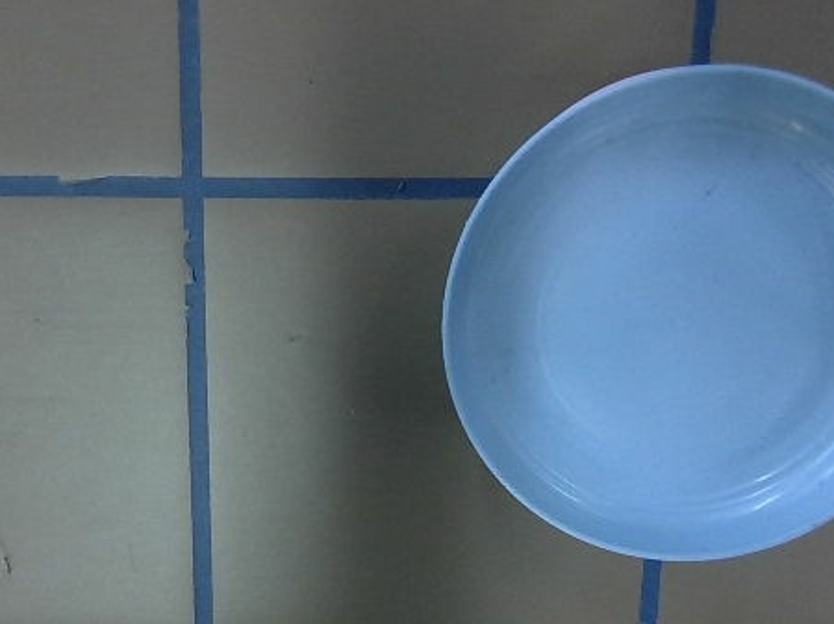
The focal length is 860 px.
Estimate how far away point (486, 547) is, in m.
0.463
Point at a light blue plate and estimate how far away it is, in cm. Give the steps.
Pixel: (690, 269)
Edges: (695, 67), (695, 558)
Size in pixels = 558 − 67 = 491 px
Actual size ≈ 22.5 cm
Depth = focal length × actual size / size in pixels = 860 × 22.5 / 491 = 39.4 cm
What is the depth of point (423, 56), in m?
0.407
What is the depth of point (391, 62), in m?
0.408
